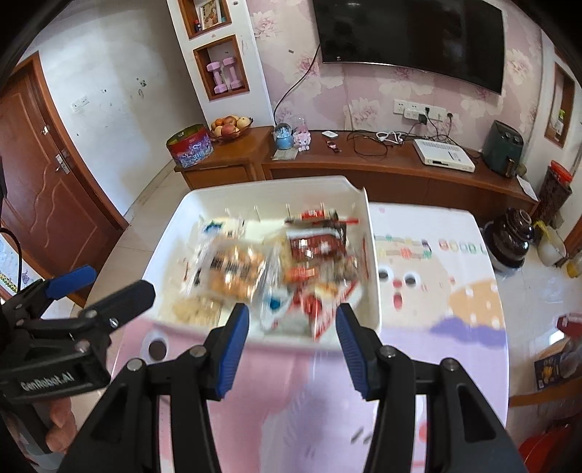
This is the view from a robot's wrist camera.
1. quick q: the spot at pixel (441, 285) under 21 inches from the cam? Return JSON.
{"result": true}
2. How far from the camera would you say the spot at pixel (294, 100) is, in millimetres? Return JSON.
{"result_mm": 1139}
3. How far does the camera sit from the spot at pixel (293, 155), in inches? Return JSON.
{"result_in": 44.3}
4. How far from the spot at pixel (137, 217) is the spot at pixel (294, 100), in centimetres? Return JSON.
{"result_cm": 173.0}
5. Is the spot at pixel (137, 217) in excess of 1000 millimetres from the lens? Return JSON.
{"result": true}
